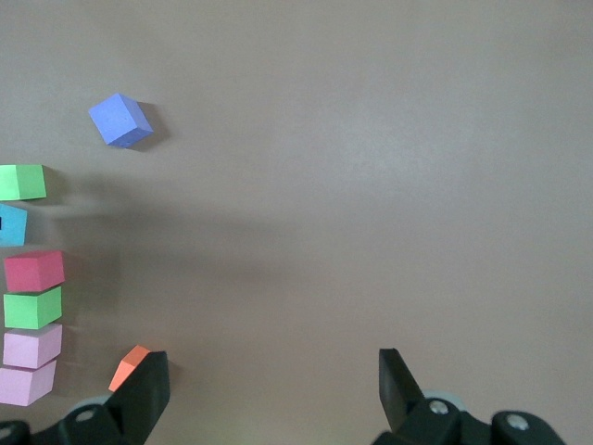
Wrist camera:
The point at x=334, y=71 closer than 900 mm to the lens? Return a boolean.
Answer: True
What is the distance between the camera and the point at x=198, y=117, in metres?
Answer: 0.624 m.
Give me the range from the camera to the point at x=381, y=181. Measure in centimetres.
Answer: 62.1 cm.
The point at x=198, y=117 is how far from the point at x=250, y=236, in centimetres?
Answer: 22.8 cm.
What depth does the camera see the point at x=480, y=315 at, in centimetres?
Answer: 64.2 cm.
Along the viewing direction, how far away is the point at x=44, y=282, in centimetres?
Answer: 62.1 cm.
